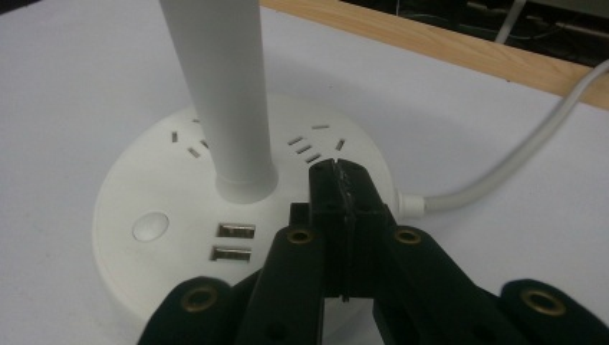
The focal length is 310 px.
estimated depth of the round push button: 11 cm.
